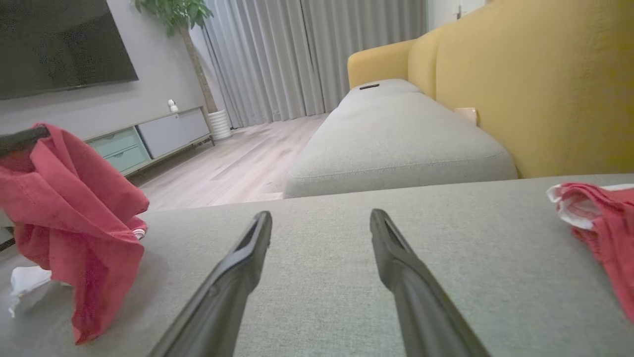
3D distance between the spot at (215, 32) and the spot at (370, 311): 4.4 metres
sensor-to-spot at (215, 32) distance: 3.4 metres
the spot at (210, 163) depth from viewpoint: 2.3 metres
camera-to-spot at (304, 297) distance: 0.2 metres
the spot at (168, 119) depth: 2.4 metres
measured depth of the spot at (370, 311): 0.2 metres
